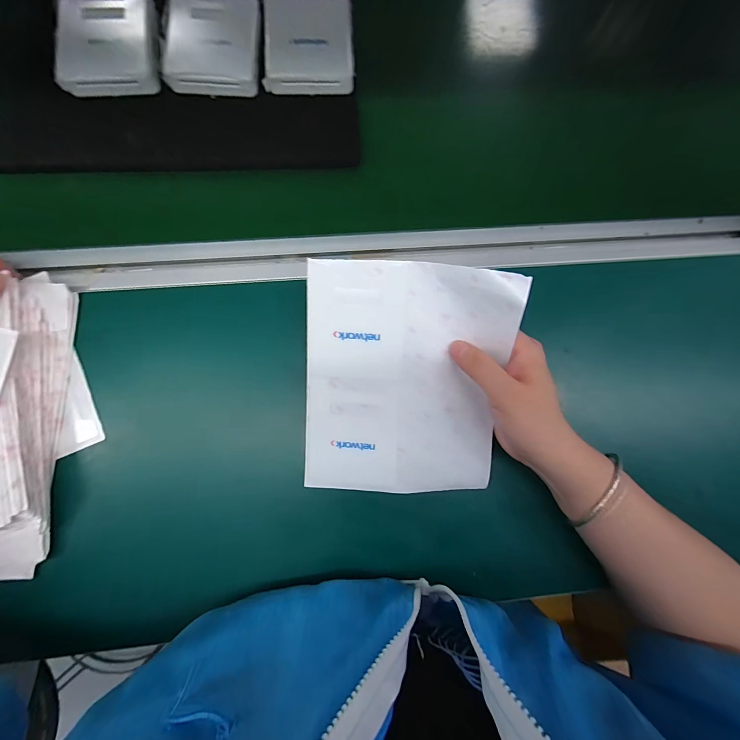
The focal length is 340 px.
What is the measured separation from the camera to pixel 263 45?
12.81 inches

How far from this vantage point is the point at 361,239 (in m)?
0.343

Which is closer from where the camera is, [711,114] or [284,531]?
[284,531]

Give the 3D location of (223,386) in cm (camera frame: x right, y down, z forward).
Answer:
(-14.2, 1.6, 32.8)

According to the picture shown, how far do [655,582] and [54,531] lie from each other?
0.473 meters

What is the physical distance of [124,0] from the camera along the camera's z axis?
12.60 inches

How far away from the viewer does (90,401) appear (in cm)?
29.1

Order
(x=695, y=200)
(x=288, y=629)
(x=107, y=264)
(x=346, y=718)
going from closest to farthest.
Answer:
(x=346, y=718)
(x=288, y=629)
(x=107, y=264)
(x=695, y=200)

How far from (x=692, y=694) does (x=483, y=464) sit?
176mm

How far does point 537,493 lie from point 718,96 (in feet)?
1.994

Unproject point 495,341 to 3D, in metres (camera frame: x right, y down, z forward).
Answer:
(0.095, -0.022, 0.255)

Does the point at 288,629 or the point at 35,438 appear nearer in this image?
the point at 288,629

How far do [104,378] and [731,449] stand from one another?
0.743 meters

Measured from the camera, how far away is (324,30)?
0.330 m

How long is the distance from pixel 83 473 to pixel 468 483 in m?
0.330

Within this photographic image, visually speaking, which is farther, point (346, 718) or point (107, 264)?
point (107, 264)

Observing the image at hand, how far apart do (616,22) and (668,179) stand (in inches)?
11.33

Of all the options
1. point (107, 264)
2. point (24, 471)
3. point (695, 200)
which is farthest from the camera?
point (695, 200)

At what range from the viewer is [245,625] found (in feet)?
0.744

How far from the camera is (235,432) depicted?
329 mm

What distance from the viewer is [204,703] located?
0.178 metres

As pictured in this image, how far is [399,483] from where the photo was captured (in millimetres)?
285

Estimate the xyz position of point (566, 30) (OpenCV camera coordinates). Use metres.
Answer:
(0.347, -0.598, 0.596)
